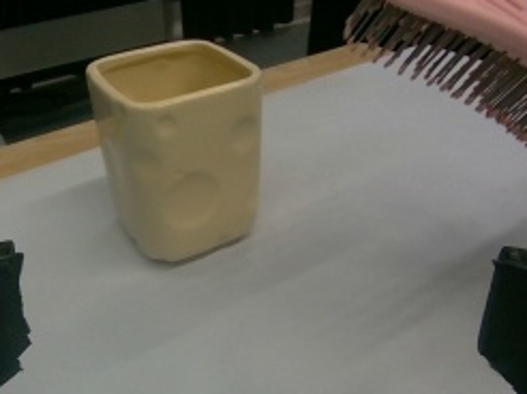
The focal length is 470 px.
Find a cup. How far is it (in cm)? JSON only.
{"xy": [189, 163], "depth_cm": 25.2}
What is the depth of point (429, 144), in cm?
40.3
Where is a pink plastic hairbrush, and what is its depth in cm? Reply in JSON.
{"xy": [480, 39], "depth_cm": 13.5}
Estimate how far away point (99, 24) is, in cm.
165.4
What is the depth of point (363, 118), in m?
0.444
